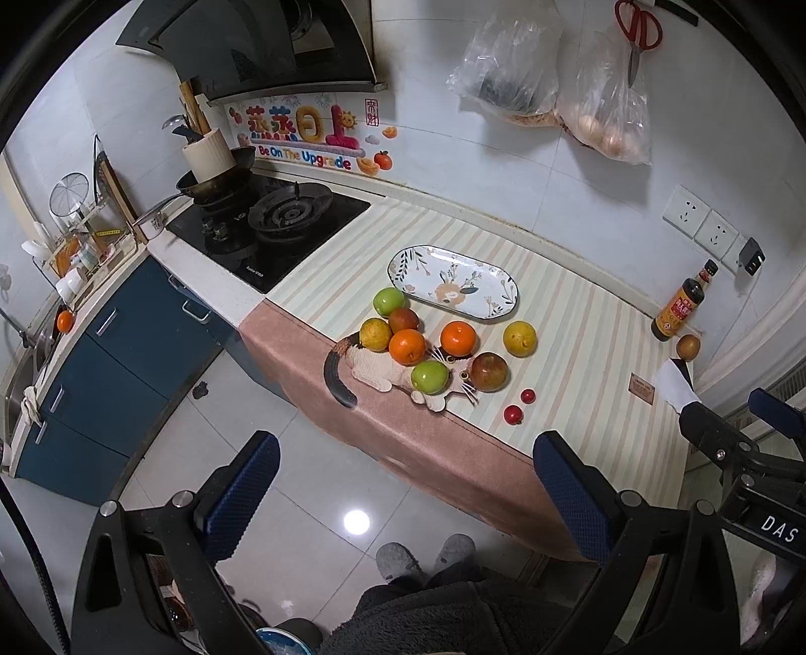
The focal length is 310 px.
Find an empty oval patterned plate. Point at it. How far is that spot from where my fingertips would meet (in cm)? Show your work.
Where the fingertips would meet: pixel (404, 423), depth ≈ 13.1 cm
Empty oval patterned plate: pixel (496, 299), depth ≈ 61.5 cm
Forward = object depth - fingertip depth = 61.5 - 13.1 = 48.4 cm
Right of the fingertips ≈ 18.8 cm
Down from the fingertips ≈ -12.3 cm
Straight-line distance = √(forward² + right² + down²) = √(48.4² + 18.8² + (-12.3)²) = 53.4 cm
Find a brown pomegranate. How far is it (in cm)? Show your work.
Pixel: (488, 372)
Opposite edges: (475, 389), (500, 356)
Size in the image = √((500 - 475)² + (389 - 356)²) = 41 px
Actual size ≈ 6.8 cm
Depth = focal length · actual size / size in the image = 310 · 6.8 / 41 = 51.4 cm
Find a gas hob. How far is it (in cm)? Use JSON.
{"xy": [282, 221], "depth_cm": 74.9}
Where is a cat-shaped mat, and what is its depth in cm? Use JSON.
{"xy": [373, 370], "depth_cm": 54.1}
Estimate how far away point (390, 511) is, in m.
1.075
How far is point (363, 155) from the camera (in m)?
0.773
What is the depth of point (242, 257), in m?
0.710
